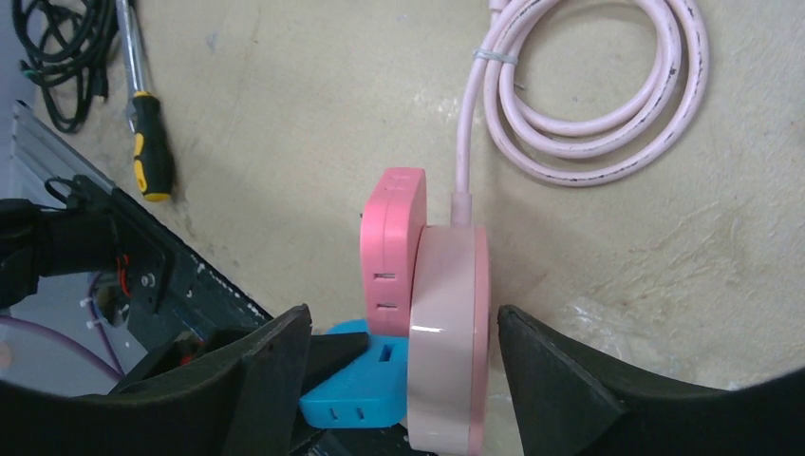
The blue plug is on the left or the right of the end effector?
left
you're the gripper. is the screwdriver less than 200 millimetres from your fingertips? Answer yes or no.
no
